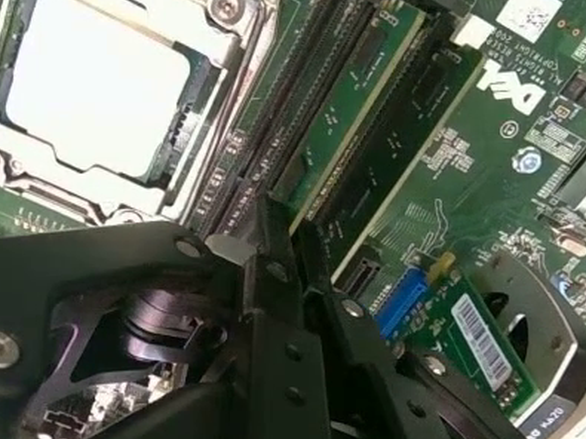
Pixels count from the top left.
The depth at the surface at 91,77 is 15.7 cm.
The estimated distance from the surface at 485,34 to the surface at 193,295 is 9.3 cm.
The distance between the camera and the surface at 313,166 comes out to 16.4 cm.
Measured from the camera, the surface at 193,295 is 11.4 cm away.
Of the two, the surface at 30,238 and the surface at 445,332, the one nearest the camera is the surface at 30,238.
The distance from the camera to the surface at 485,34 is 14.6 cm.
Along the camera's viewing axis, the surface at 438,375 is 12.1 cm out.
